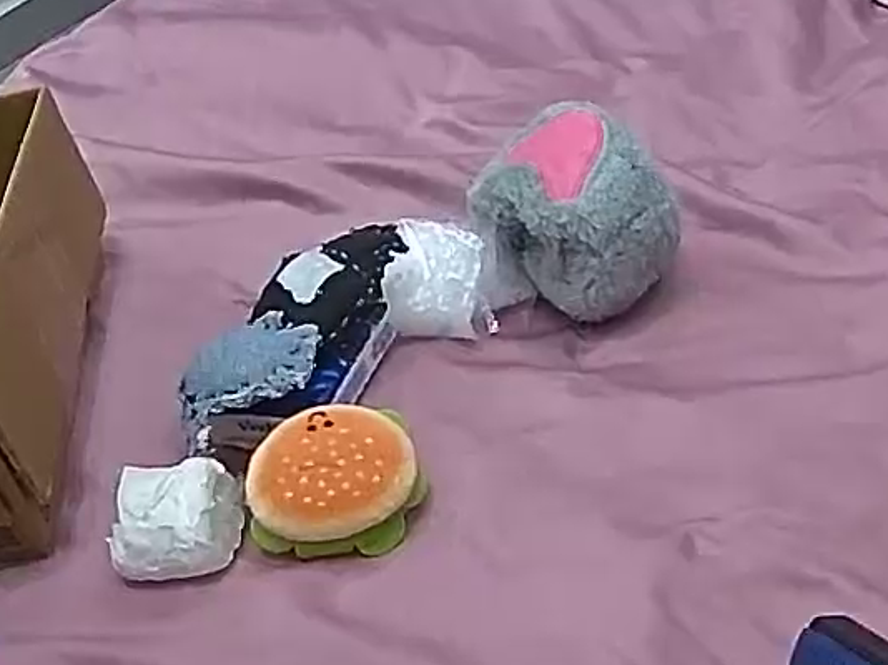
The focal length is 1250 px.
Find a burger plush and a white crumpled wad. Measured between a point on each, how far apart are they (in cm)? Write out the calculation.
Burger plush: pixel (336, 477), depth ≈ 40.7 cm
White crumpled wad: pixel (173, 519), depth ≈ 40.5 cm
Gap across the image ≈ 5.6 cm
Depth gap = 40.7 − 40.5 = 0.2 cm
Total distance = √(gap across the image² + depth gap²) = √(5.6² + 0.2²) = 5.6 cm
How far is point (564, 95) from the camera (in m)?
0.614
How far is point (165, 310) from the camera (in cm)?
54.5
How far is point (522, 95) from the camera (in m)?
0.623
